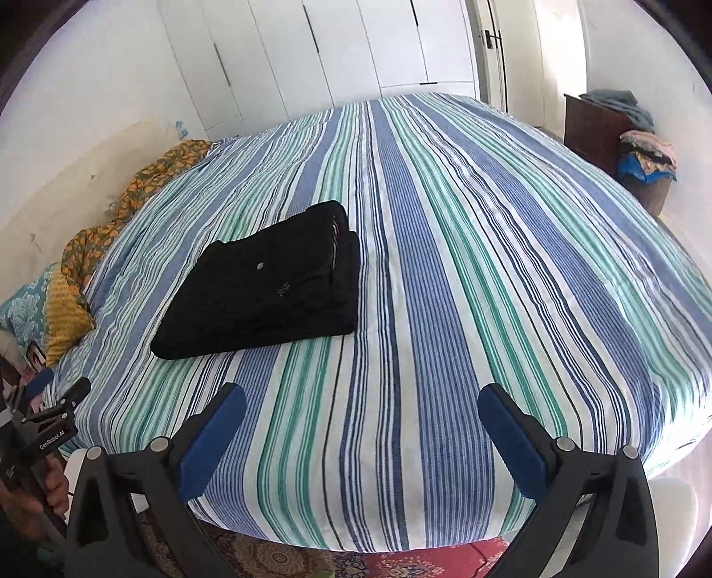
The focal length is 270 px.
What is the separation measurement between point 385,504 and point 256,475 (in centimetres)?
11.4

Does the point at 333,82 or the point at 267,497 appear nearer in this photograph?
the point at 267,497

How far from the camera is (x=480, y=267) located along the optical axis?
314mm

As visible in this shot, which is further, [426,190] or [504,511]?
[426,190]

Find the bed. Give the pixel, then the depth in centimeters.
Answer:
(467, 267), 32.1 centimeters

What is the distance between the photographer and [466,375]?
8.91 inches

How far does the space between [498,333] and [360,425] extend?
0.16 m

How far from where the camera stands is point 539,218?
0.35m

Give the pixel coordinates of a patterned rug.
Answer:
[401, 560]

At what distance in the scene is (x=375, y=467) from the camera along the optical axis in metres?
0.18

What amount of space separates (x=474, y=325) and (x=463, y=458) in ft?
0.46

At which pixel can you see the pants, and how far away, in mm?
(272,285), 325 mm

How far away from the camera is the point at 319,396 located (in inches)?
9.80

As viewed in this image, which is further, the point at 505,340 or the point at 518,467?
the point at 505,340

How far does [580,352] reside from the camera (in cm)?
20.6

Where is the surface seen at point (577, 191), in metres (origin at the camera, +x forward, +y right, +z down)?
(0.368, 0.420, -0.219)

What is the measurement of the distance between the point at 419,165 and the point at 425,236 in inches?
10.09

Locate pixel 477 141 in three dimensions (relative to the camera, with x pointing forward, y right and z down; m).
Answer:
(0.586, 0.315, -0.439)

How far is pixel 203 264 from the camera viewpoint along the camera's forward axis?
44.4 centimetres

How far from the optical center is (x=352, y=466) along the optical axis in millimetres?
187
